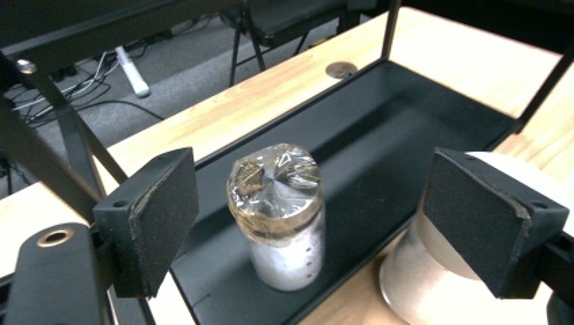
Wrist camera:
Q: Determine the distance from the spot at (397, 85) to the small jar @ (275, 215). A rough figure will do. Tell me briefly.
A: They're about 34 cm apart.
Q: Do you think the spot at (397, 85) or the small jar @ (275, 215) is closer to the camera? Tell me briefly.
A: That would be the small jar @ (275, 215).
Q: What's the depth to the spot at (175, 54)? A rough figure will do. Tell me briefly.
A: It's about 219 cm away.
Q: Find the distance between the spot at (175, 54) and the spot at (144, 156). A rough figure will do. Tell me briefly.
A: My estimate is 208 cm.
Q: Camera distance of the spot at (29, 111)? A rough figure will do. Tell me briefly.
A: 178 cm from the camera.
